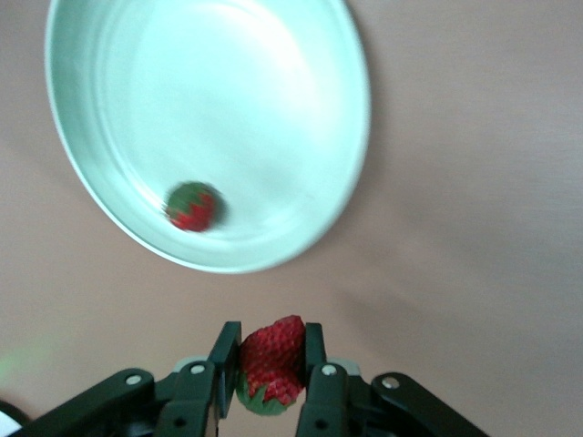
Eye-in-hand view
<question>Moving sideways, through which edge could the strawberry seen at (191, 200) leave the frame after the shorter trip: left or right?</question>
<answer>left</answer>
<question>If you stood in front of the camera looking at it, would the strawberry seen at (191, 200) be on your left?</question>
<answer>no</answer>
